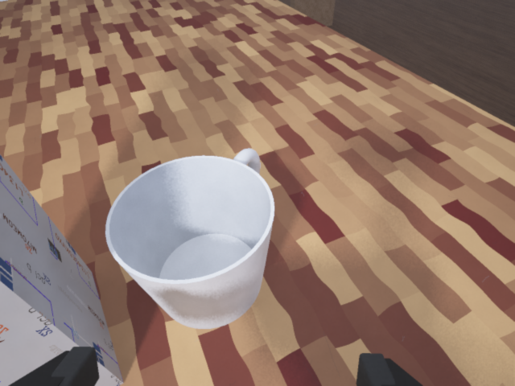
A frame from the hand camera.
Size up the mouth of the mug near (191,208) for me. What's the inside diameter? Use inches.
3.5
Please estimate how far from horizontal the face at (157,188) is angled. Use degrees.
84
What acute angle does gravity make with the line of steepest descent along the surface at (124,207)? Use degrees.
6
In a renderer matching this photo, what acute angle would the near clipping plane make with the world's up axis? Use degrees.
46
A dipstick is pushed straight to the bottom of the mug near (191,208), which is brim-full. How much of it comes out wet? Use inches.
2.8
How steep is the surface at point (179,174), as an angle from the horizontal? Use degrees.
84
